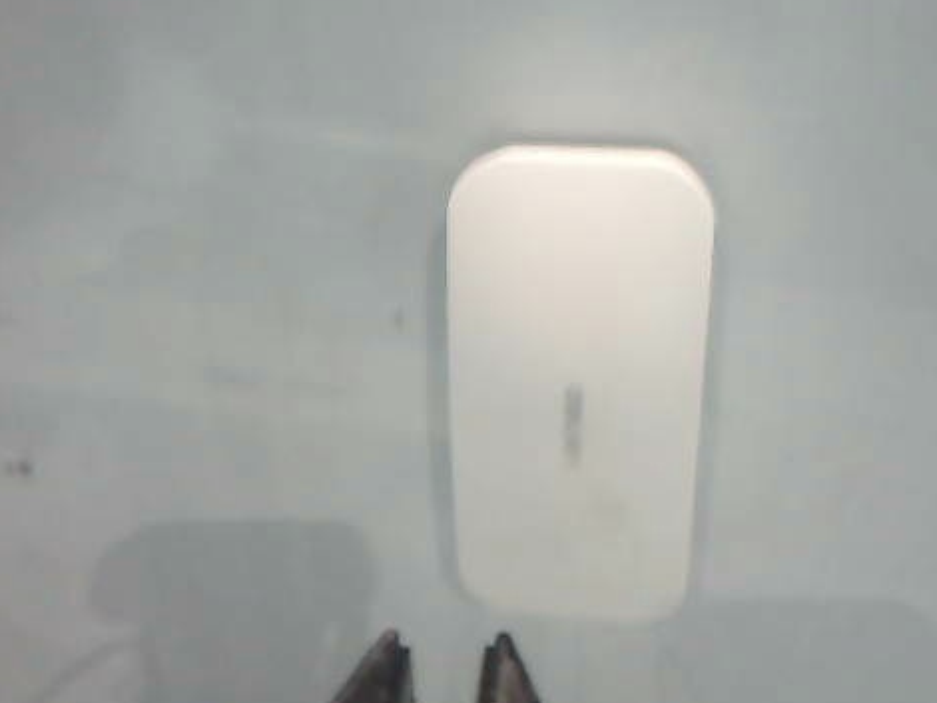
A gripper closing on the eraser near 581,381 needs an opening of about 7.0cm.
The eraser near 581,381 sits 24.1cm from the camera.
